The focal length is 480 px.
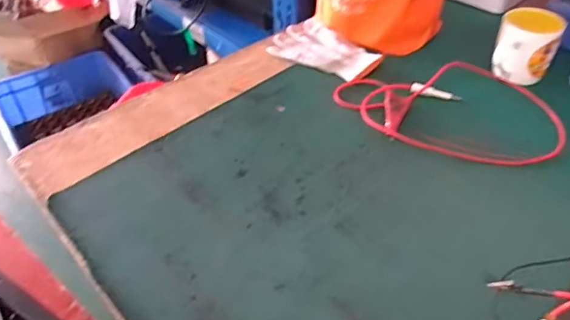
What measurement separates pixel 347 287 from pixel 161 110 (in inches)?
15.11

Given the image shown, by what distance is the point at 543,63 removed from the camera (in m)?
0.699

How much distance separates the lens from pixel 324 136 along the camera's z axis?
65.7 centimetres

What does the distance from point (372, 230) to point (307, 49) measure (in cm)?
38.5

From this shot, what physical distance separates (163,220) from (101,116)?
23.4cm

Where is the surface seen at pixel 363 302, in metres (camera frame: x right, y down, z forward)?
(0.078, 0.140, 0.474)

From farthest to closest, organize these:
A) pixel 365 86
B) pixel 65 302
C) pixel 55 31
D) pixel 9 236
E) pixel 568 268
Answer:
1. pixel 55 31
2. pixel 365 86
3. pixel 9 236
4. pixel 65 302
5. pixel 568 268

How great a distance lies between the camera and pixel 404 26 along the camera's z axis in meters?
0.777

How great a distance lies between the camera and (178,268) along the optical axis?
1.696ft

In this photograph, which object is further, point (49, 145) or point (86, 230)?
point (49, 145)

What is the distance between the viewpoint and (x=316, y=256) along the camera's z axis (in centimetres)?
51.8

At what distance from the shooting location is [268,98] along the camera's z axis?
2.383 feet

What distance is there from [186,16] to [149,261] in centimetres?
99.4

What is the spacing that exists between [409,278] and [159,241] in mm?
273

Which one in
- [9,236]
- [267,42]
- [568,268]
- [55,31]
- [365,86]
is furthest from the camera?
[55,31]

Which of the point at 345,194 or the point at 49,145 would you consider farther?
the point at 49,145

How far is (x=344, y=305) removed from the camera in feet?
1.551

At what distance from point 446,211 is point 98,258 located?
38.9 cm

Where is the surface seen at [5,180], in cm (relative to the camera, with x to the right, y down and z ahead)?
(-83.0, 6.2, 146.4)

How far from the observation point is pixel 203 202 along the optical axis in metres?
0.586

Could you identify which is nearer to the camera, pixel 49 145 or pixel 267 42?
pixel 49 145

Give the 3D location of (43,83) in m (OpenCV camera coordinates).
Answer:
(-0.871, -0.279, 1.766)

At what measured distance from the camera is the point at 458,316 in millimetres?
448
